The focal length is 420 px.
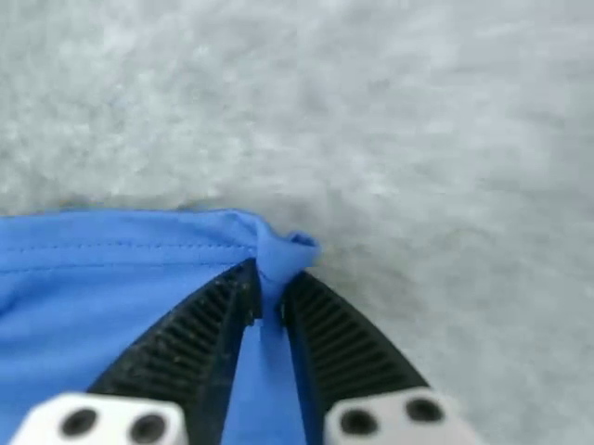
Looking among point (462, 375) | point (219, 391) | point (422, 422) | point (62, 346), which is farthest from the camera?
point (462, 375)

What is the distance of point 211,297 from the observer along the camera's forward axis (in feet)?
0.37

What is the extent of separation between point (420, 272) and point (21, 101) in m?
0.14

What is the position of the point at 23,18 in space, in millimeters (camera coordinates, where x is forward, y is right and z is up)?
(114, -73, 54)

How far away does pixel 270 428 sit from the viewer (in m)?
0.15

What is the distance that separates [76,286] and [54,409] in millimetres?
71

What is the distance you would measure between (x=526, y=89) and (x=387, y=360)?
0.09 m

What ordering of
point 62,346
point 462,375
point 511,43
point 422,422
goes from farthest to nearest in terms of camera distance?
1. point 462,375
2. point 62,346
3. point 511,43
4. point 422,422

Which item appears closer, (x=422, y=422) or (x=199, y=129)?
(x=422, y=422)

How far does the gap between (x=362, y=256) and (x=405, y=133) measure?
43 millimetres

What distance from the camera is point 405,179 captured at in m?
0.13

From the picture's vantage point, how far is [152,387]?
8.4 cm

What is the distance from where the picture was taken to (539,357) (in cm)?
15.9

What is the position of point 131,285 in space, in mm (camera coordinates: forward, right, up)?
(138, -52, -22)

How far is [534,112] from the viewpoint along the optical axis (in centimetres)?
12.6

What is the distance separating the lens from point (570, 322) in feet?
0.51

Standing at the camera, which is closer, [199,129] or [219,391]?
[219,391]

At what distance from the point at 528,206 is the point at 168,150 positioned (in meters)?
0.12

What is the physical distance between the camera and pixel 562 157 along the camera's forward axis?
0.430 feet

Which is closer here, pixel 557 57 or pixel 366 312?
pixel 557 57

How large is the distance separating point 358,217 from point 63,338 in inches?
4.15

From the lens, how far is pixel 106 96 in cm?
12.2

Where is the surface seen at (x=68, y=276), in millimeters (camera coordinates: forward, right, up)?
(137, -72, -19)
